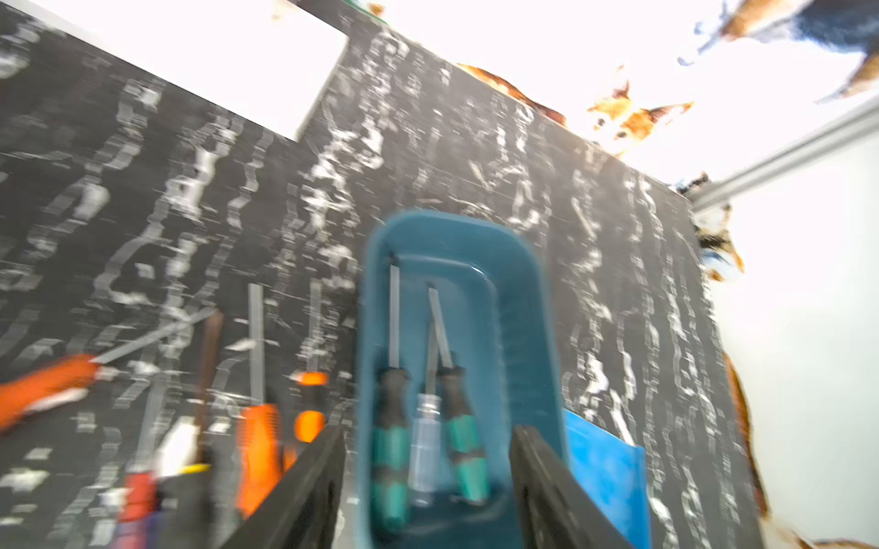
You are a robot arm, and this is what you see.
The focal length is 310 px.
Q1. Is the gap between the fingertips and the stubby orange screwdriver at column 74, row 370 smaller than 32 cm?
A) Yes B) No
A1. A

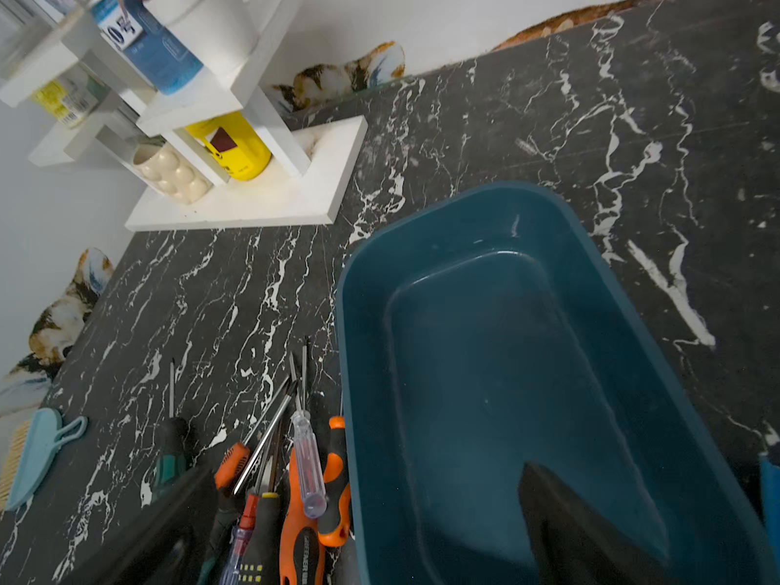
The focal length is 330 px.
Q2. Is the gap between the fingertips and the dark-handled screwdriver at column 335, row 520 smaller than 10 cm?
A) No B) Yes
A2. A

